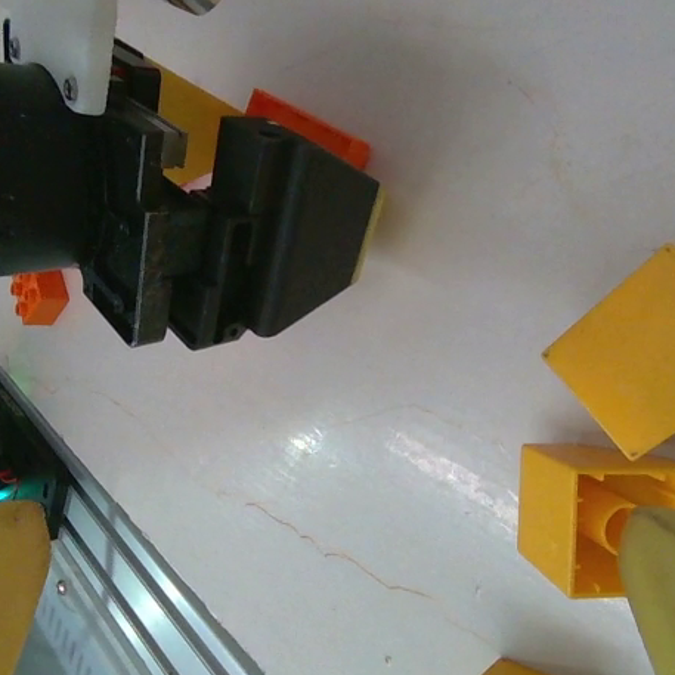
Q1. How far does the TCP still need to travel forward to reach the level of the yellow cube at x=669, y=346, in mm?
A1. Roughly 40 millimeters

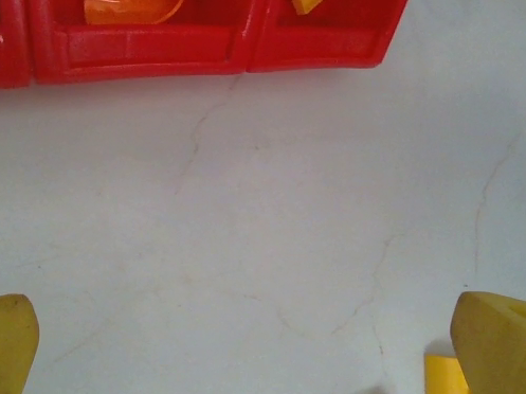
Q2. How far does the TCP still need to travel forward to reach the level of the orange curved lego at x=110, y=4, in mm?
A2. Roughly 183 millimeters

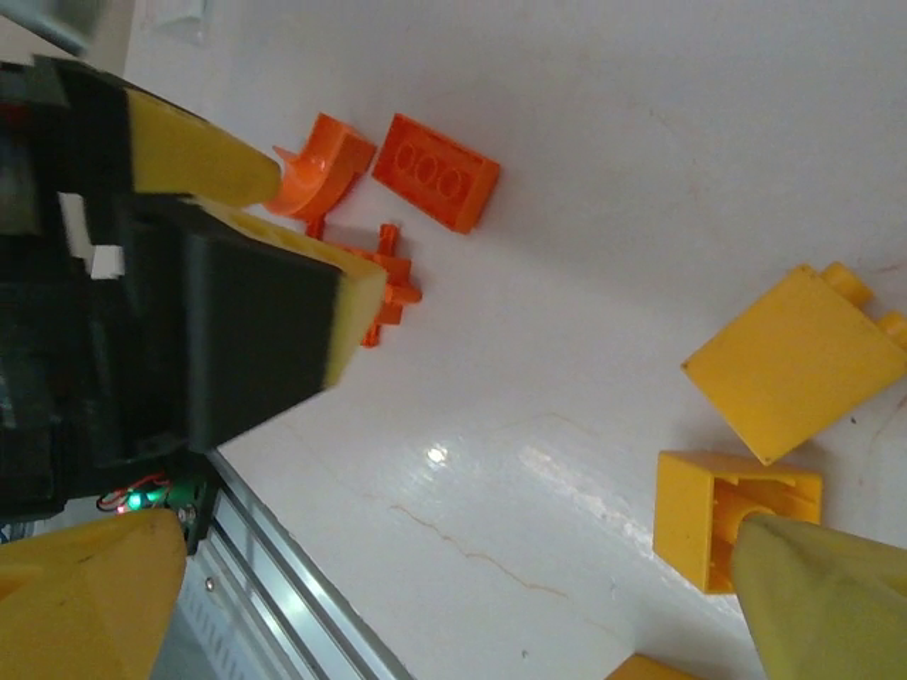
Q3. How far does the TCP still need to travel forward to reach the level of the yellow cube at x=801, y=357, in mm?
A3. Roughly 44 millimeters

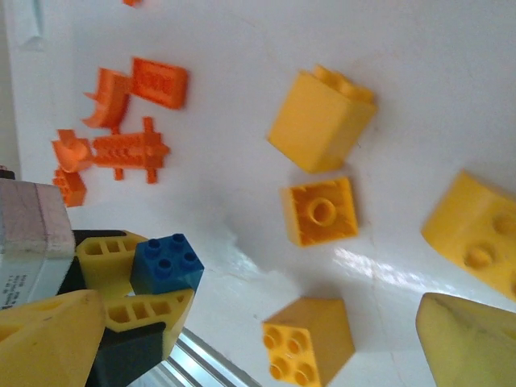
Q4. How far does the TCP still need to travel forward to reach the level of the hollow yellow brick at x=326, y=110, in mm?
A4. Roughly 71 millimeters

